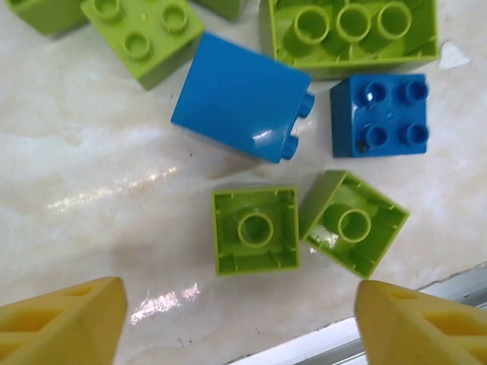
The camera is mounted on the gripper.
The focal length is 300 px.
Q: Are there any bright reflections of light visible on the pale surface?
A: Yes, several glossy highlights.
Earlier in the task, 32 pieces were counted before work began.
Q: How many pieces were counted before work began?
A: 32 pieces.
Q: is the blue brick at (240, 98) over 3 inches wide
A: no
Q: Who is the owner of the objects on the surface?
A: The photo cannot show that.
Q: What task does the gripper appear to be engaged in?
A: It appears to be picking up or sorting toy building bricks.
